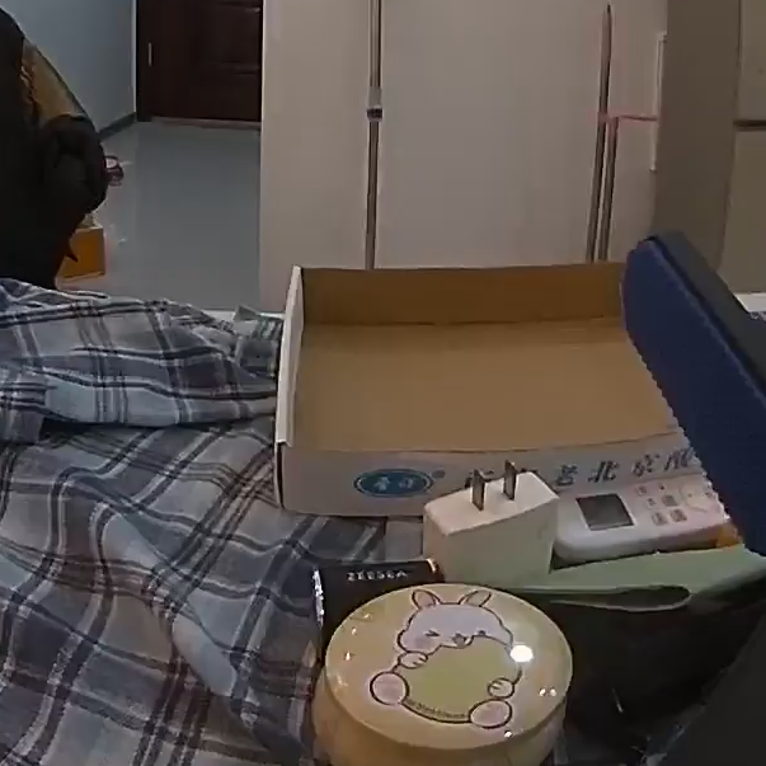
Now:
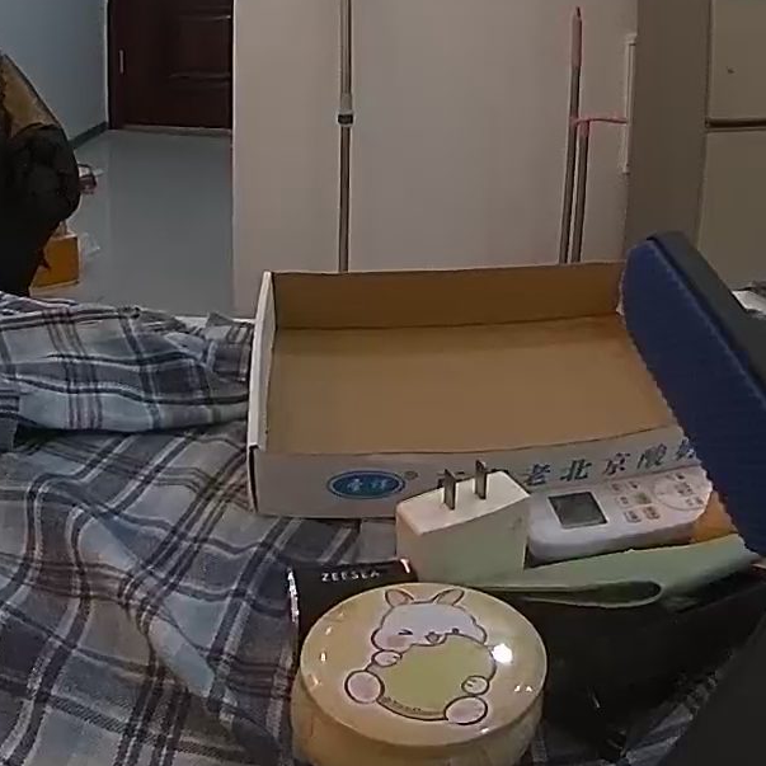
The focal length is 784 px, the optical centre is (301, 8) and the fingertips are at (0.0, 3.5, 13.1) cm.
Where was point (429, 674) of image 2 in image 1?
[455, 676]
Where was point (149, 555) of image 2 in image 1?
[173, 552]
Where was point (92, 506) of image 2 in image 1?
[116, 501]
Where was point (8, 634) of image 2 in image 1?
[29, 629]
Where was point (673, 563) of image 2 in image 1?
[701, 567]
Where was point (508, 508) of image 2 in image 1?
[536, 509]
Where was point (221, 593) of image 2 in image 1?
[245, 591]
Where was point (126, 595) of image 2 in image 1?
[150, 591]
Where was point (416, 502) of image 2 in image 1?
[443, 501]
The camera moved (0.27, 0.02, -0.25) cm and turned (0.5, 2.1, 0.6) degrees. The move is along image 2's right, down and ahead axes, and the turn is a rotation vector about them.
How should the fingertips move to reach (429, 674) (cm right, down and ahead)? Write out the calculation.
In image 1: (455, 676)
Lens distortion: too large to triangulate
Estimated depth ≈ 14.6 cm
Right of the camera ≈ 3.3 cm
Down from the camera ≈ 17.3 cm
From the fingertips = (right, down, depth) - fingertips = (3.3, 17.3, 14.6) - (0.0, 3.5, 13.1) = (3.3, 13.8, 1.5) cm
Between the fingers? no
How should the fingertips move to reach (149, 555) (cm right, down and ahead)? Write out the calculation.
In image 1: (173, 552)
Lens distortion: too large to triangulate
Estimated depth ≈ 25.1 cm
Right of the camera ≈ -6.0 cm
Down from the camera ≈ 21.7 cm
From the fingertips = (right, down, depth) - fingertips = (-6.0, 21.7, 25.1) - (0.0, 3.5, 13.1) = (-6.0, 18.2, 12.0) cm
Between the fingers? no
